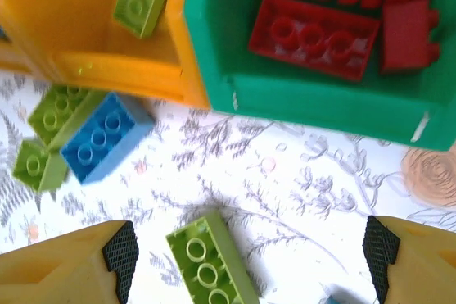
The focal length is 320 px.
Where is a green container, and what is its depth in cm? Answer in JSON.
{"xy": [422, 109], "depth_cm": 13.6}
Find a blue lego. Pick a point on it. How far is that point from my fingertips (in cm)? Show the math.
Where the fingertips would meet: pixel (250, 233), depth: about 9.3 cm
Blue lego: pixel (117, 125), depth: about 21.8 cm
Ahead = object depth - fingertip depth = 21.8 - 9.3 = 12.5 cm
Right of the fingertips: about -9.0 cm
Down from the fingertips: about -2.6 cm
Straight-line distance = sqrt(ahead^2 + right^2 + down^2) = sqrt(12.5^2 + (-9.0)^2 + (-2.6)^2) = 15.6 cm
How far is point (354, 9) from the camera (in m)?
0.17
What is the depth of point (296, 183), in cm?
19.7
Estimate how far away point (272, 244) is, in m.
0.20
